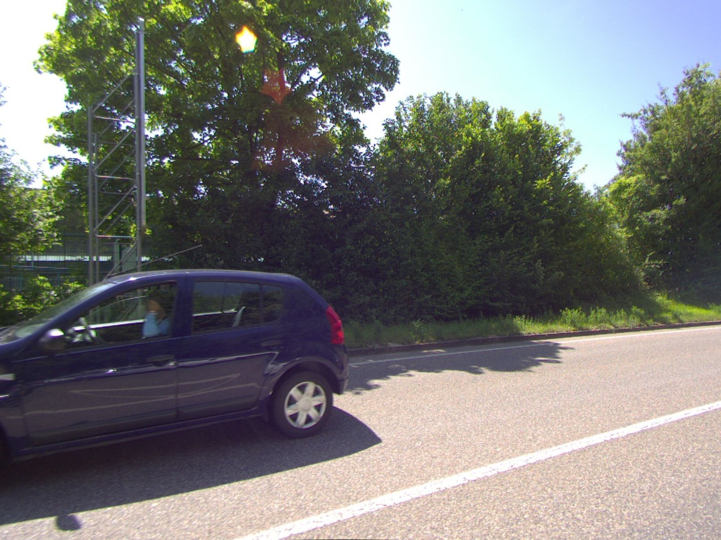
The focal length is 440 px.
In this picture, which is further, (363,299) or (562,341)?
(562,341)

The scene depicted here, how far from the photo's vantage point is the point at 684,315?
564 inches

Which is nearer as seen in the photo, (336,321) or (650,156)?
(336,321)

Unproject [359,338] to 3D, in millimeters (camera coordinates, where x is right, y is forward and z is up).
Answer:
(-16, 4460, -665)

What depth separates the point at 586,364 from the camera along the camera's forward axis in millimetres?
7034

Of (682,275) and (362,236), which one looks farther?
(682,275)

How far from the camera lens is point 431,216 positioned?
13.9 m

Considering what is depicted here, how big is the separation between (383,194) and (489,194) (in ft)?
13.1

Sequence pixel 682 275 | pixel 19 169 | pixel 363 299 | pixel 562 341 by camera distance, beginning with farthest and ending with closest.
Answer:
pixel 682 275, pixel 19 169, pixel 562 341, pixel 363 299

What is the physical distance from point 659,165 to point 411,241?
1532 cm

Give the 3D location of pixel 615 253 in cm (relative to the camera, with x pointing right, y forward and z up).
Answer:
(1028, 1823, 65)

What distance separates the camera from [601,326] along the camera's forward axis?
1170 cm

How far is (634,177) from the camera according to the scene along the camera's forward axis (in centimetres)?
2104

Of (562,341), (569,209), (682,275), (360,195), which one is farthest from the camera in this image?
(682,275)

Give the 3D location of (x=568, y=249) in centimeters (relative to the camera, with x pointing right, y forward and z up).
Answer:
(756, 1640, 70)

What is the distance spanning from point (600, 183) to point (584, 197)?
4.97m

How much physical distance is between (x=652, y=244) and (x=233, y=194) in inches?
792

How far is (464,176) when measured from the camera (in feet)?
47.7

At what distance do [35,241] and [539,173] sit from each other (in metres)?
14.8

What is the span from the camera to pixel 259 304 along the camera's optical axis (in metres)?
4.33

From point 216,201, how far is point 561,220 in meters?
12.0

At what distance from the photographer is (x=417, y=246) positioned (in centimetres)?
1337

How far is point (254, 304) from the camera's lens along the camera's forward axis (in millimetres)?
4164
